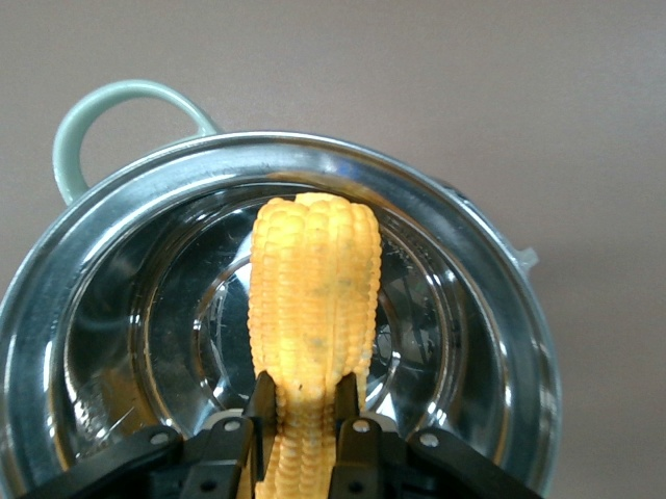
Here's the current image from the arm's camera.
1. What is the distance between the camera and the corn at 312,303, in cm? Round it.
Around 16 cm.
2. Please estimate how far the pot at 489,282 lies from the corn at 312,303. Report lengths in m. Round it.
Around 0.07 m.
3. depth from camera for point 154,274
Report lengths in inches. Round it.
Around 9 in.
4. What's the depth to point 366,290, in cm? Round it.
Around 16 cm.
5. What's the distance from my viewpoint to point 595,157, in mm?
Around 282 mm.
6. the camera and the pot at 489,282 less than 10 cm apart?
Nope.
